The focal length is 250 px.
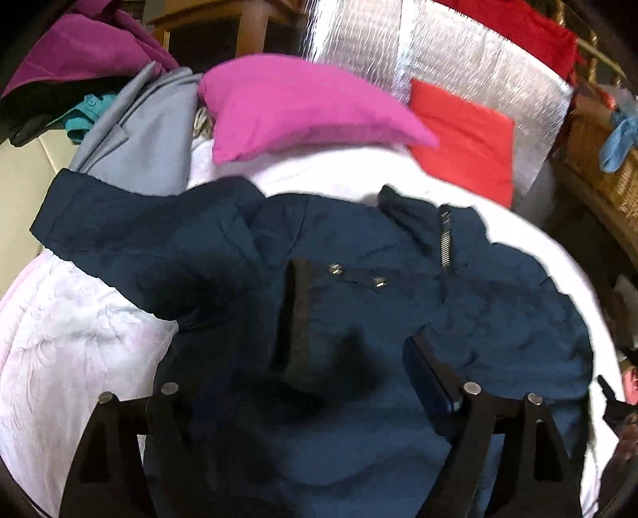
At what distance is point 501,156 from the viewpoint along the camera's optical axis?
0.547m

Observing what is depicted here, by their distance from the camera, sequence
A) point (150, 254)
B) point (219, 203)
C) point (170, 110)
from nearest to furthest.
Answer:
1. point (150, 254)
2. point (219, 203)
3. point (170, 110)

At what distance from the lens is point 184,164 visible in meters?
0.333

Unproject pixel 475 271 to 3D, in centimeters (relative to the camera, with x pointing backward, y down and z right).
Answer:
(-25.1, 0.0, 18.8)

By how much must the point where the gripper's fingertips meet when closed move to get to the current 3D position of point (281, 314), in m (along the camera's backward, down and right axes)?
(-0.039, -0.004, -0.026)

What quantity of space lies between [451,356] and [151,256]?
259mm

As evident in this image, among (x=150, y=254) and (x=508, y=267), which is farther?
(x=508, y=267)

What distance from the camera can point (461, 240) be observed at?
0.275 meters

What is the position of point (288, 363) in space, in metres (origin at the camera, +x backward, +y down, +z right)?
(-0.148, 0.059, -0.020)

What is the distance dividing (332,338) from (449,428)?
0.107 m

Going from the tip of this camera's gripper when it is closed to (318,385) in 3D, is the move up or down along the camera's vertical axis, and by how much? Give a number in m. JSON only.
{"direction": "down", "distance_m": 0.038}

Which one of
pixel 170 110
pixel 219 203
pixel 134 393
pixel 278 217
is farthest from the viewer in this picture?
pixel 170 110

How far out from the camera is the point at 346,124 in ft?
1.014

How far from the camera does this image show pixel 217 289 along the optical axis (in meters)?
0.175

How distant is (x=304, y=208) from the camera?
27.5 centimetres

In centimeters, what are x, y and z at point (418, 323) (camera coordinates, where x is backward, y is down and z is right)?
(-18.8, 4.3, 8.2)

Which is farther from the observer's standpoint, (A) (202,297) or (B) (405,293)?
(B) (405,293)

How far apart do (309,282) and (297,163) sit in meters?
0.269

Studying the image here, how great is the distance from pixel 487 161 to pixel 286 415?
78.2cm

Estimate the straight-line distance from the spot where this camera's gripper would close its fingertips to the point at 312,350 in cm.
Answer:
3.0

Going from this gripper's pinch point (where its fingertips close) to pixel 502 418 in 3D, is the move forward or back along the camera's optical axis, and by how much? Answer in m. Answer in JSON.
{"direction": "back", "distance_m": 0.079}

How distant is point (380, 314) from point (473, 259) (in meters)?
0.177

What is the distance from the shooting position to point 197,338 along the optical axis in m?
0.155

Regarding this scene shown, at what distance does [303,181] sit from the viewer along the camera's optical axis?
0.372 metres

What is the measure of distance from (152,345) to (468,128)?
0.855 metres

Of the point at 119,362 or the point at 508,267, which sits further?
the point at 508,267

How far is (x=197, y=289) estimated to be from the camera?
0.547ft
